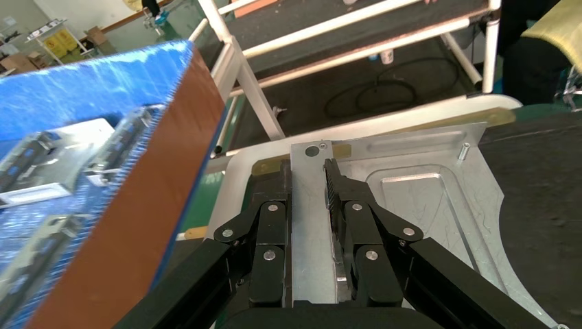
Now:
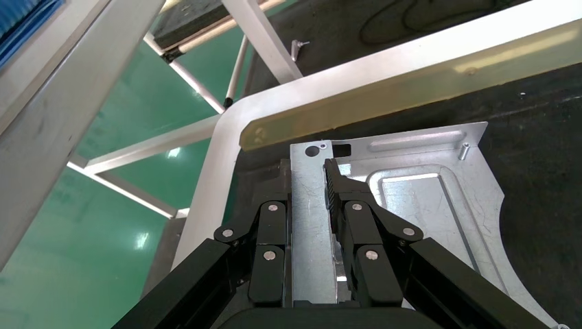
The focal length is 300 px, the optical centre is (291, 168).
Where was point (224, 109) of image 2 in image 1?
[214, 155]
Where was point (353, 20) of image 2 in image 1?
[320, 97]
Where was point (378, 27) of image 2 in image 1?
[338, 105]
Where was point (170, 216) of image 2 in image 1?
hidden
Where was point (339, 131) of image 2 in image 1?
hidden
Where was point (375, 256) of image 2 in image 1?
on the gripper
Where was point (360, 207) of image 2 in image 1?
on the gripper
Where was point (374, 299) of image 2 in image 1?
on the gripper
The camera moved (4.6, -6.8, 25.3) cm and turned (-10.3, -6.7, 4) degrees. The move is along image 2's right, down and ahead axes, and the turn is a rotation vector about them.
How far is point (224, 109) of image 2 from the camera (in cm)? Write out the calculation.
In image 1: (214, 155)
Lens distortion: small
Corrected for the turn = (214, 155) rotated by (10.3, 6.7, -4) degrees = (247, 105)
Disparity in x = 247 - 224 = 23 px
Pixels from centre = 247 - 291 = -44 px
Depth = (focal length * move right - pixels from centre * move ahead) / disparity = (300 * 4.6 - (-44) * 25.3) / 23 = (1380 - (-1113.2)) / 23 = 2493.2 / 23 = 108.4 cm
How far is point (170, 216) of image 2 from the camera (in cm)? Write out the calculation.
In image 1: hidden, so can't triangulate
Depth by eye: about 107.4 cm
